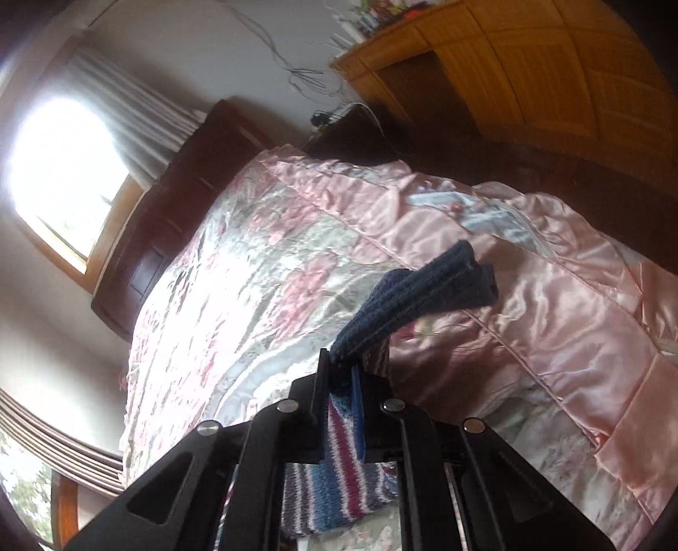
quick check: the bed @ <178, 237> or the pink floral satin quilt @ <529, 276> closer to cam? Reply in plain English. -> Between the bed @ <178, 237> and the pink floral satin quilt @ <529, 276>, the one that comes first in depth is the pink floral satin quilt.
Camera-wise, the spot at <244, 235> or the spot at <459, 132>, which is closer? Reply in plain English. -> From the camera's viewpoint, the closer of the spot at <244, 235> and the spot at <459, 132> is the spot at <244, 235>.
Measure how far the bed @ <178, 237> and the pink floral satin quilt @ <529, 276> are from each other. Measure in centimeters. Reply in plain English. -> The direct distance between the bed @ <178, 237> and the pink floral satin quilt @ <529, 276> works out to 172.6 cm.
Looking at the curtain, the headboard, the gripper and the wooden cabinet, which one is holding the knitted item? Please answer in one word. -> Gripper
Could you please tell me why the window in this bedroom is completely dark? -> The window is not dark; bright daylight is coming through it.
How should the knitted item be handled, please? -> Grip gently, without stretching it.
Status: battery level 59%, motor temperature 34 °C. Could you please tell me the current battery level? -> The battery level is 59%.
